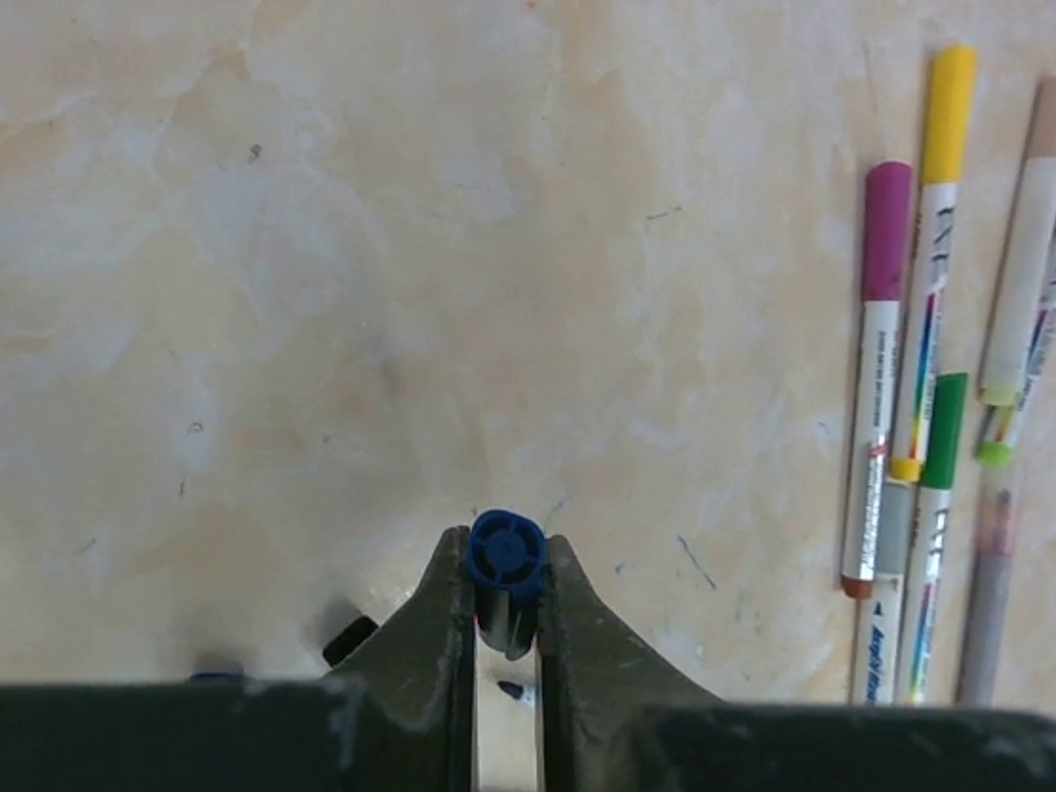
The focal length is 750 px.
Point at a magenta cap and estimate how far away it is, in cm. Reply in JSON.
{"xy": [891, 181], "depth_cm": 22.9}
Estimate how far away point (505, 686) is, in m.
0.186
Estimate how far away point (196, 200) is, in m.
0.140
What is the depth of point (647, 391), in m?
0.203
